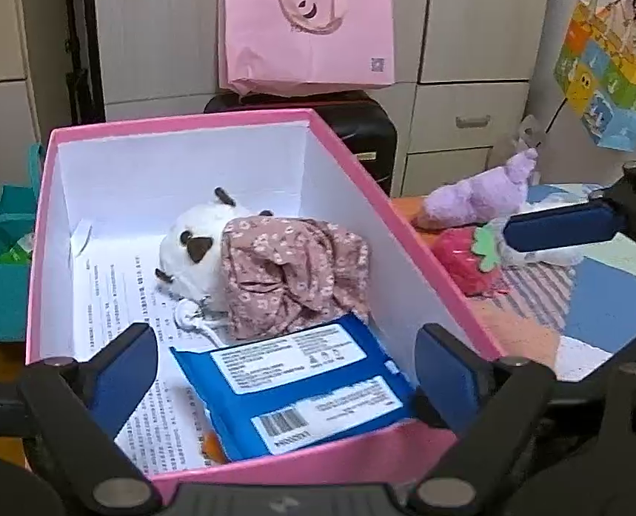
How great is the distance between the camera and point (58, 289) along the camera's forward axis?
1.040 feet

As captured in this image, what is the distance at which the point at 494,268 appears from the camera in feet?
1.402

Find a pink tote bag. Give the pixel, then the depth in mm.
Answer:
[312,22], 938 mm

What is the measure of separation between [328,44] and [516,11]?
0.555 m

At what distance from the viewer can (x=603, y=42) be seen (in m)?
0.918

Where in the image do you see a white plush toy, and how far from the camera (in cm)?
[189, 251], 35.8 cm

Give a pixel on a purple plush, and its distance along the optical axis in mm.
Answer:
(478, 192), 464 mm

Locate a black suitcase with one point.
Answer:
(371, 133)

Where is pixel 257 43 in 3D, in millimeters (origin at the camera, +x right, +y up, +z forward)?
(-105, 380, 923)

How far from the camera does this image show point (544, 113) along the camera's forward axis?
1.314 metres

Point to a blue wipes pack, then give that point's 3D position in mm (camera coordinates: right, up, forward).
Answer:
[297, 392], at (-10, -70, 283)

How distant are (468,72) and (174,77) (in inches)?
27.24

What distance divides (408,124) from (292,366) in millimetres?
1089

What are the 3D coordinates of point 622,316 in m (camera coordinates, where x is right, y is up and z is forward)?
(0.264, -0.055, 0.427)

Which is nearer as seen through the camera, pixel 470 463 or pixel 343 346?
pixel 470 463

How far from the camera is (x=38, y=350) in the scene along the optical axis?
0.227 meters

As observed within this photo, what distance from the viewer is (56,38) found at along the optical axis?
1124 mm

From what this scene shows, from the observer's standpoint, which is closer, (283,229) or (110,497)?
(110,497)

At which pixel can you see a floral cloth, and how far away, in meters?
[289, 281], 0.332 meters

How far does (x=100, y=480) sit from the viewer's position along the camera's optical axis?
64 millimetres

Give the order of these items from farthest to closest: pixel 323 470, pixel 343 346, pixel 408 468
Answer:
pixel 343 346 → pixel 408 468 → pixel 323 470

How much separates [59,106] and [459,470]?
1359 mm

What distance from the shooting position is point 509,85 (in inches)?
51.52
